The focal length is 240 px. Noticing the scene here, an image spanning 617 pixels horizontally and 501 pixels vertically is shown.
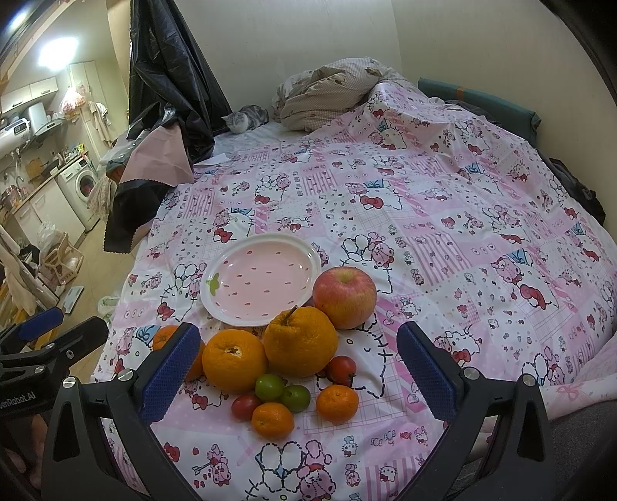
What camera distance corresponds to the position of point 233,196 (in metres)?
0.610

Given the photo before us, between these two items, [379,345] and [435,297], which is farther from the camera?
[435,297]

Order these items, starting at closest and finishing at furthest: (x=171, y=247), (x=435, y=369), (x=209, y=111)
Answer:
(x=435, y=369)
(x=171, y=247)
(x=209, y=111)

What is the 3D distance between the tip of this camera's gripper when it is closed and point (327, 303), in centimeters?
15.5

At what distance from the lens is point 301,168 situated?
0.662 m

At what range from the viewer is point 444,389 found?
0.062 m

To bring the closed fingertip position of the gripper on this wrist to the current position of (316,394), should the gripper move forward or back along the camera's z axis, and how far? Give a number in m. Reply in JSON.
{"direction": "forward", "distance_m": 0.115}

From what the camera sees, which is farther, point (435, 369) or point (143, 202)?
point (143, 202)

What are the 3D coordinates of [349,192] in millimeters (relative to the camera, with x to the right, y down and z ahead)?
(114, -144, 516)

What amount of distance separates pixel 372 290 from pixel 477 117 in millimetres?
721

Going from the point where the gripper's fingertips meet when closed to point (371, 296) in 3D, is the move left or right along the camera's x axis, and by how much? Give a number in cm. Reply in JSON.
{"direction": "right", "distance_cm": 8.8}

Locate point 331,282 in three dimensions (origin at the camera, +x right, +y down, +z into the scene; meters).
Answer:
(0.040, 0.033, 0.290)

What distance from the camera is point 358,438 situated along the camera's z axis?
18.7 cm

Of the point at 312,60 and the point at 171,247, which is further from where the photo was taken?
the point at 312,60

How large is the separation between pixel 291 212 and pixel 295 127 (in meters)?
0.673

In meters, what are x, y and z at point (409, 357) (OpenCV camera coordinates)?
(0.051, 0.047, 0.094)

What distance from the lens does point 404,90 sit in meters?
0.736

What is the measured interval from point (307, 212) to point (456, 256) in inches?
12.46

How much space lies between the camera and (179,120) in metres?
0.699

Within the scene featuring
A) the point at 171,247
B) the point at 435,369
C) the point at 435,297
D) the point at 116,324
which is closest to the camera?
the point at 435,369

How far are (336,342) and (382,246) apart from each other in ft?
0.667

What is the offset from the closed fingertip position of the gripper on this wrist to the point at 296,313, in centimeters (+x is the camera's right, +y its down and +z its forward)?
(-0.4, 2.2, 10.8)

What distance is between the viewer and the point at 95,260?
1452 mm

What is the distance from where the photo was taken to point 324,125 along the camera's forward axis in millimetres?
871

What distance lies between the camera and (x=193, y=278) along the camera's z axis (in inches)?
16.08

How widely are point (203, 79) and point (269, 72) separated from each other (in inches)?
19.03

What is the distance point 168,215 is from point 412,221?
60.0cm
